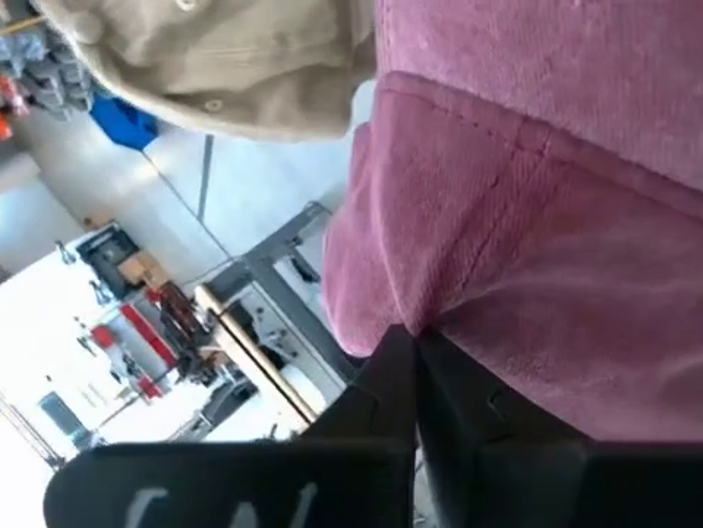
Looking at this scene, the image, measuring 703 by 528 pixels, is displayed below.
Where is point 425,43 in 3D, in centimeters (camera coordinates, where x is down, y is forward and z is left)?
(-5.5, 11.9, -1.9)

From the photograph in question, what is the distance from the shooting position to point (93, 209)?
19.727 feet

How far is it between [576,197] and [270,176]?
9.623ft

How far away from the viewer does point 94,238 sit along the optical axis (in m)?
5.914

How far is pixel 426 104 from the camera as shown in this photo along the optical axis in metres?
0.118

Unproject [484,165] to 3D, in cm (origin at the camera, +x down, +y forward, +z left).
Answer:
(-2.4, 11.4, -3.2)

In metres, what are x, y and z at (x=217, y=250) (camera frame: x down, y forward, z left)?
(-0.124, 4.315, 1.198)

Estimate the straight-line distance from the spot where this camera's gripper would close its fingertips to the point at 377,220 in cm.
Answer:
3.4

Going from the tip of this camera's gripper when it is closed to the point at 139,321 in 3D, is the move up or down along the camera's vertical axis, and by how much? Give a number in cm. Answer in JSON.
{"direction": "down", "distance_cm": 68.7}

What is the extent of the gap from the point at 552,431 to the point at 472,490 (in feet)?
0.044

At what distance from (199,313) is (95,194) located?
392.4cm

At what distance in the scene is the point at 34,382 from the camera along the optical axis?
203.68 inches

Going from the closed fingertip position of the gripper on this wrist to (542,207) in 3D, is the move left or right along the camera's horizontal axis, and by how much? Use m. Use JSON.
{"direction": "right", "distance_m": 0.033}

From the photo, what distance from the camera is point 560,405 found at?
129 millimetres

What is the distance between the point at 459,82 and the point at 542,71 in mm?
20

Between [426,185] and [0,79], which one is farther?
[0,79]

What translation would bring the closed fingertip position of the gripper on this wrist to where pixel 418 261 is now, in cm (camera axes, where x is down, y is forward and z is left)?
(-2.1, 0.5, -0.1)

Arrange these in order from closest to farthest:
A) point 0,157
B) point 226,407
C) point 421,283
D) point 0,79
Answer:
point 421,283, point 0,79, point 226,407, point 0,157

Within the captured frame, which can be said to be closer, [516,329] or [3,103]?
[516,329]

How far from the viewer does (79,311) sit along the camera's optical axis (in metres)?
5.739

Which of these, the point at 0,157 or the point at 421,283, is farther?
the point at 0,157

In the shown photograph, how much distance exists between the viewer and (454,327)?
0.385 ft

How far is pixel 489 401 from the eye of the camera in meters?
0.068

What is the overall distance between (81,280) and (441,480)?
258.57 inches

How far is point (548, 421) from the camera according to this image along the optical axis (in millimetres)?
63

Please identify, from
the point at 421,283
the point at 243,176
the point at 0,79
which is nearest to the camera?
the point at 421,283

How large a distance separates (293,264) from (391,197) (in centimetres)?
280.0
